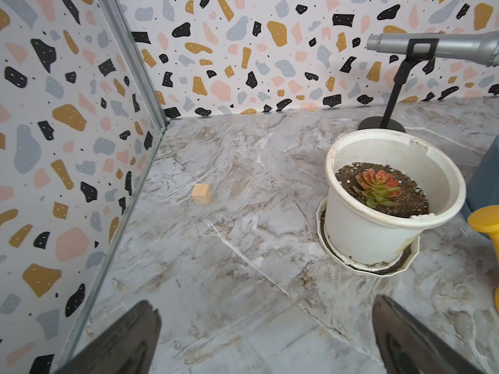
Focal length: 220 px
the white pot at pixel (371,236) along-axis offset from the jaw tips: 165 millimeters
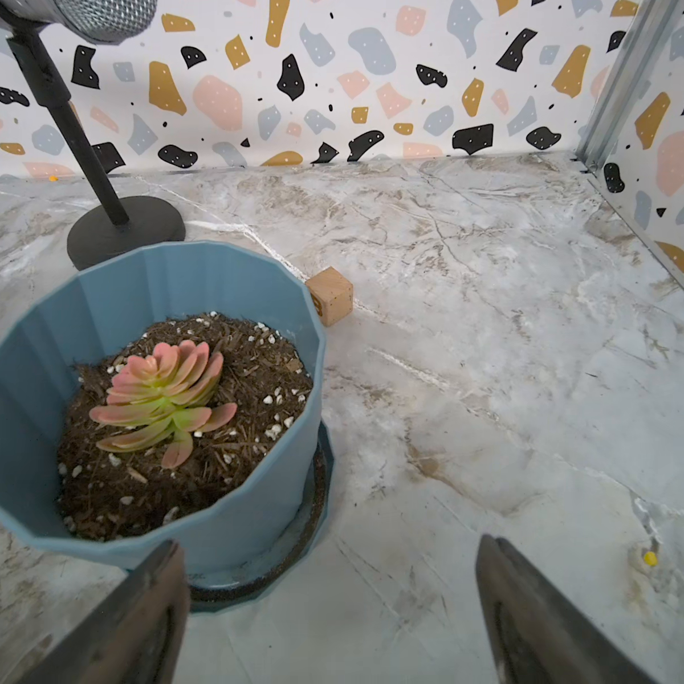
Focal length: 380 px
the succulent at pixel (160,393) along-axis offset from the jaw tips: 84 millimeters
